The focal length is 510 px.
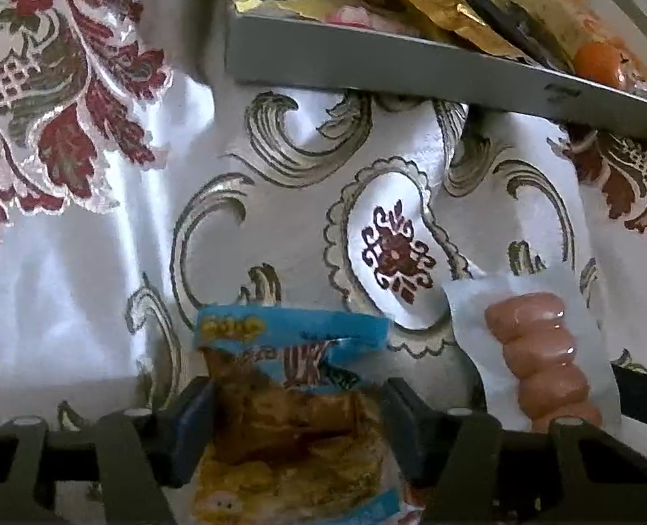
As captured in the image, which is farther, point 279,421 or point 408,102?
point 408,102

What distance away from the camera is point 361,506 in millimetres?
146

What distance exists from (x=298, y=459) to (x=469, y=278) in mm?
100

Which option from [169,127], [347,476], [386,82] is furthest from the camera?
[386,82]

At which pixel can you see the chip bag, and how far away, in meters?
(287, 424), 0.150 meters

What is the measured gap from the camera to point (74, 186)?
0.506 ft

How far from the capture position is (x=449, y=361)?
178mm

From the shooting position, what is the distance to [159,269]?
0.568ft

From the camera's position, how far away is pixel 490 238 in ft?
0.693

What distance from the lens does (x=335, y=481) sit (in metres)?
0.148

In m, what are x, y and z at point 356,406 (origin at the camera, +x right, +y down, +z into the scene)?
(0.011, 0.046, 0.158)

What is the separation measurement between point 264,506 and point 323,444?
0.027 meters

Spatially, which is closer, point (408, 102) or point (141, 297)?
point (141, 297)

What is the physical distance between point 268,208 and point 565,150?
0.161 metres

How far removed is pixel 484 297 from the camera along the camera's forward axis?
0.638ft

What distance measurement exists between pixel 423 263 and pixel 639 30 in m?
0.351

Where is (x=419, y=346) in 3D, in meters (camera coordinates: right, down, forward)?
(0.034, 0.030, 0.177)

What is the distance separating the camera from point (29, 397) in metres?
0.125
